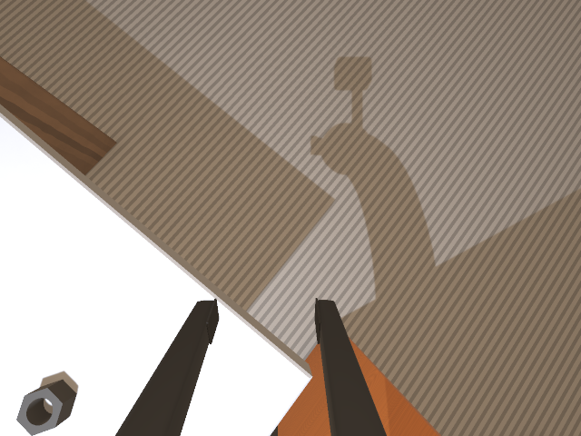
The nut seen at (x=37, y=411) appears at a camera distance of 7.4 inches.
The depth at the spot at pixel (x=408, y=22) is 45.8 inches.
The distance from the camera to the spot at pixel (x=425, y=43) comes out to 45.4 inches.
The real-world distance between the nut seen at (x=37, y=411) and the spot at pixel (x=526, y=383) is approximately 53.0 inches.
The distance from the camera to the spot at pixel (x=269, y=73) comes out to 43.1 inches.
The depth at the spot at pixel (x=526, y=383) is 38.2 inches.
